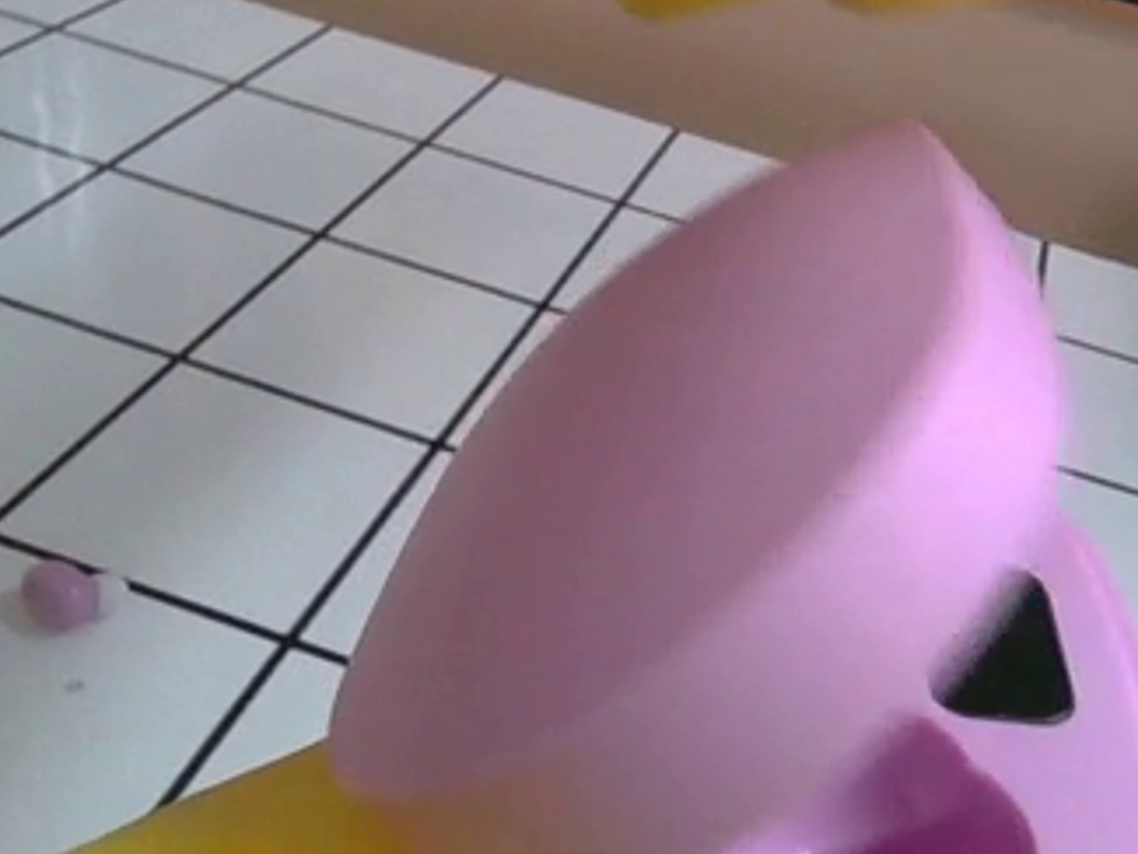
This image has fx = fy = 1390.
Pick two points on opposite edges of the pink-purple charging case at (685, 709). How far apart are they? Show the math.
Actual span ~ 4.0 cm
Edge pixels: (375, 803), (1106, 584)
Apparent span = sqrt((1106 - 375)**2 + (803 - 584)**2) = 763 px
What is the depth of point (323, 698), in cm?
38.2
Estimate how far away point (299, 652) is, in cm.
39.4
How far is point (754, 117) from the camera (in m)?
0.785
